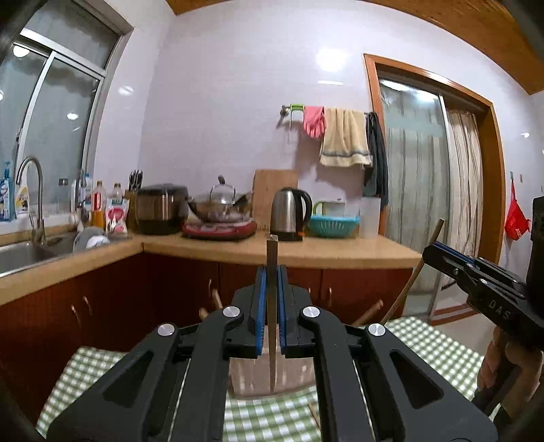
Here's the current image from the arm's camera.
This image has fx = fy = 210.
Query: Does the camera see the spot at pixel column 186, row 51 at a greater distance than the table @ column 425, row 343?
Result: yes
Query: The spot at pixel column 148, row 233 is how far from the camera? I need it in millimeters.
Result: That's 873 millimeters.
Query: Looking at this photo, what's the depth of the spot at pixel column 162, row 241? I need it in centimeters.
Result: Somewhere near 78.2 centimeters.
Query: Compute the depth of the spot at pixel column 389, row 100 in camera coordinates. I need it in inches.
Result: Depth: 52.1 inches.
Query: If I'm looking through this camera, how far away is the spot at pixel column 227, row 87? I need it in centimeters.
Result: Its depth is about 122.1 centimeters.
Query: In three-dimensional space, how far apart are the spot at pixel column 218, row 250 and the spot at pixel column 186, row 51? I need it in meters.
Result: Roughly 1.689 meters.
